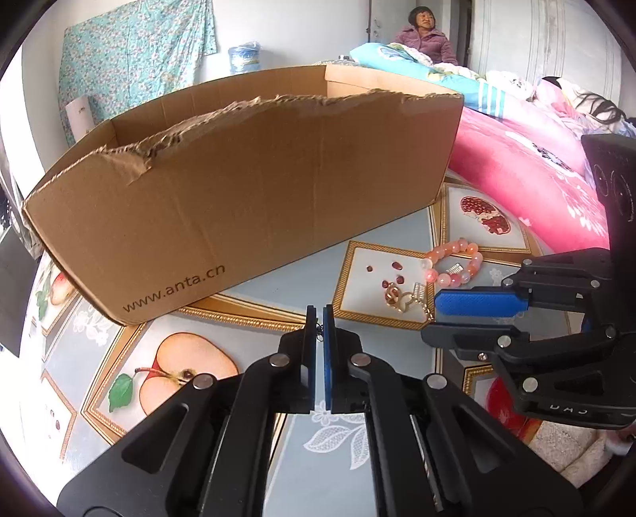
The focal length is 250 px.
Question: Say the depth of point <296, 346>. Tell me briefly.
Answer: Looks like 3.3 inches.

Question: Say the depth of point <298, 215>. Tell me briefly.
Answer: Looks like 6.0 inches.

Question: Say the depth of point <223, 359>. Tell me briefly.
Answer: Looks like 5.0 inches.

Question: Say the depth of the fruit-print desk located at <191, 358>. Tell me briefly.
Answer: Looks like 4.9 inches.

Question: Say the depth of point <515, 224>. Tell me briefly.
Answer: Looks like 8.2 inches.

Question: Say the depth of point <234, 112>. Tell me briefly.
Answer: Looks like 3.4 inches.

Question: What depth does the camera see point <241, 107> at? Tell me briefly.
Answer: About 3.4 inches.

